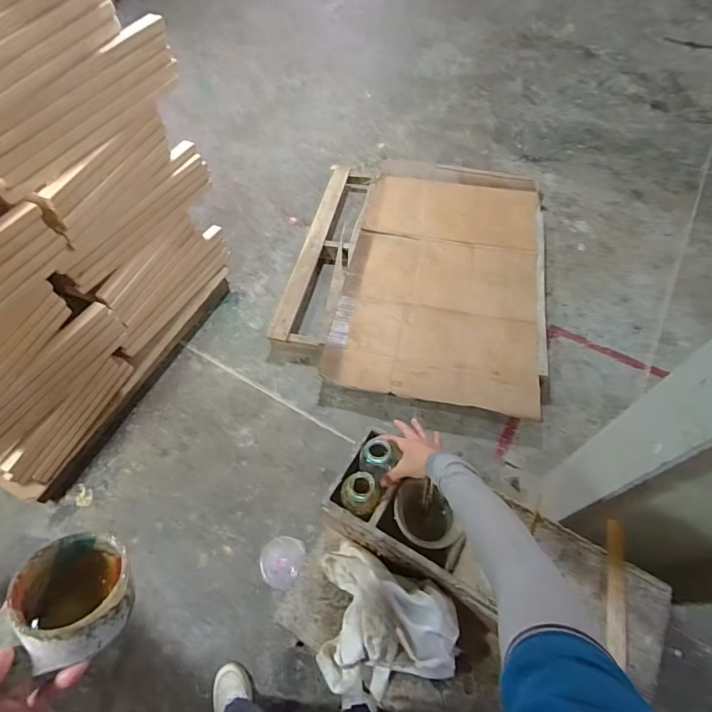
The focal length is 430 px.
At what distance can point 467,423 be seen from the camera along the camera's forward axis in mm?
1471

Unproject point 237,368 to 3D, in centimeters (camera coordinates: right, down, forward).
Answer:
(-45.0, 4.5, 163.7)

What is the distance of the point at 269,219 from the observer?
79.64 inches

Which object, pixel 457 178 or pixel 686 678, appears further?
pixel 457 178

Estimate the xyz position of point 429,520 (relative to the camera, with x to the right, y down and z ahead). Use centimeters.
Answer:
(12.4, 27.7, 74.7)

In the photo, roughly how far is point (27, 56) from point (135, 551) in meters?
1.284

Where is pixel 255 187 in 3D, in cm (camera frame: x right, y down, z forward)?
(-49.8, -83.9, 212.2)

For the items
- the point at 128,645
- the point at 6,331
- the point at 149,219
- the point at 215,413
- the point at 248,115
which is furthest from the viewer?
the point at 248,115

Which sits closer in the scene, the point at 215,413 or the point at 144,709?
the point at 144,709

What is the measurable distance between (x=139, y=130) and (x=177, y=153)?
6.00 inches

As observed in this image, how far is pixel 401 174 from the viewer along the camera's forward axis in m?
2.018

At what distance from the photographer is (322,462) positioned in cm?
139.6

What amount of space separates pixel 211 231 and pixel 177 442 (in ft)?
2.560

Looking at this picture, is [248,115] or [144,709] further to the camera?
[248,115]

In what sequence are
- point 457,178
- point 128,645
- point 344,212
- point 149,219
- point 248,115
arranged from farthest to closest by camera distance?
point 248,115 → point 344,212 → point 457,178 → point 149,219 → point 128,645

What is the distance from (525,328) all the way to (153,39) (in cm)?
141.1

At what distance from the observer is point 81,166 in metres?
1.090

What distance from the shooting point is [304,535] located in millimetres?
1291

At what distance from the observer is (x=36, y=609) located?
0.355 m

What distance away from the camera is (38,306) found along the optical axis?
1.135 metres

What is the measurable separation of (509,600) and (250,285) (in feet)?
5.331

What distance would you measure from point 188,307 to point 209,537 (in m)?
0.833

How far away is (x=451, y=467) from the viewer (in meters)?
0.588
